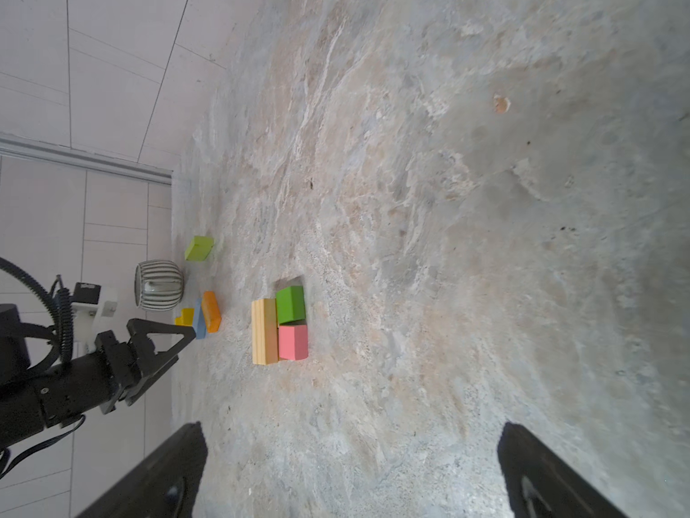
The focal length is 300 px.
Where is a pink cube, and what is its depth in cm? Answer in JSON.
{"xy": [291, 334], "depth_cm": 28.5}
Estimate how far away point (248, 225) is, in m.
0.406
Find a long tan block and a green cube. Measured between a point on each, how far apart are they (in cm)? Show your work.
Long tan block: pixel (264, 327), depth ≈ 29.7 cm
Green cube: pixel (288, 299), depth ≈ 29.1 cm
Gap across the image ≈ 3.6 cm
Depth gap = 29.7 − 29.1 = 0.6 cm
Straight-line distance = √(gap across the image² + depth gap²) = √(3.6² + 0.6²) = 3.6 cm
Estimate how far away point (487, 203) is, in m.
0.166
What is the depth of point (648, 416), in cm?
11.6
